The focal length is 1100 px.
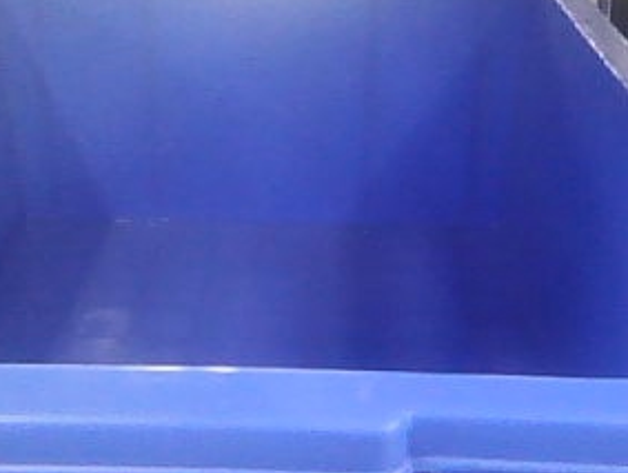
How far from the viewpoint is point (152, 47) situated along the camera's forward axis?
0.670m

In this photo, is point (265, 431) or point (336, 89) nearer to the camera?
point (265, 431)

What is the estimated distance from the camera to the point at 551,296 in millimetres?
554

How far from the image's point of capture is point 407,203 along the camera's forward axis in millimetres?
701

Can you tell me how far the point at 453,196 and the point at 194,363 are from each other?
0.228 m

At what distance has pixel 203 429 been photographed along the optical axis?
232 mm

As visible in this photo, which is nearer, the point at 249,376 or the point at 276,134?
the point at 249,376

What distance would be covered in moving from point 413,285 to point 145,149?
194 millimetres

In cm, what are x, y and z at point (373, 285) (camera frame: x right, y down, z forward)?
(3.4, 2.8, 62.7)

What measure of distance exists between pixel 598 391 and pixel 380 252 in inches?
16.77

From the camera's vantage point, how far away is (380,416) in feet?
0.771

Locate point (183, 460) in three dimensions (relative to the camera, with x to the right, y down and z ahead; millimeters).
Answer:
(-28, 48, 235)

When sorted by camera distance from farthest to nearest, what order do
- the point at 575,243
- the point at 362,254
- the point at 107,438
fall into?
the point at 362,254
the point at 575,243
the point at 107,438

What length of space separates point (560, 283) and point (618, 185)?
0.355 ft

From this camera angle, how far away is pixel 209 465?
23.6 cm

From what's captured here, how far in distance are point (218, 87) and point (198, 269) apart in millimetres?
116

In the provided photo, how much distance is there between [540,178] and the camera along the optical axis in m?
0.594

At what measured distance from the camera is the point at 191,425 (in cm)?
23.2

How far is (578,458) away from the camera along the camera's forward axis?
9.45 inches

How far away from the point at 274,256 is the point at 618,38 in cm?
24.6

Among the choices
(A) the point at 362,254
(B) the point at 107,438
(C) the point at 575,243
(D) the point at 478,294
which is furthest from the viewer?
(A) the point at 362,254

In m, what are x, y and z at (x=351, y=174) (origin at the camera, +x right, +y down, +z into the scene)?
(0.024, -0.039, 0.696)
